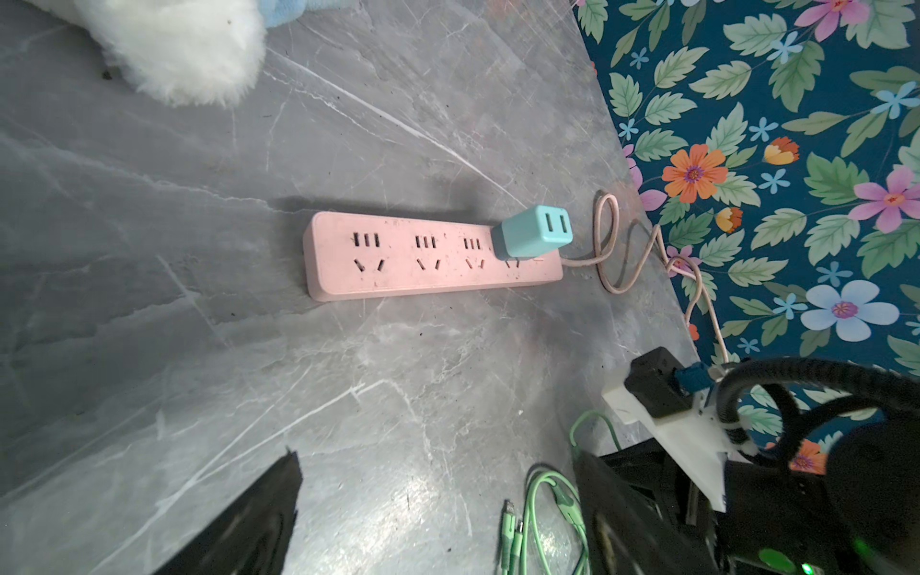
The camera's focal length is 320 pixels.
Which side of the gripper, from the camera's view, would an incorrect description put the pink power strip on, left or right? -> Right.
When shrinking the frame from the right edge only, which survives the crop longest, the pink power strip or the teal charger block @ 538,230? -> The pink power strip.
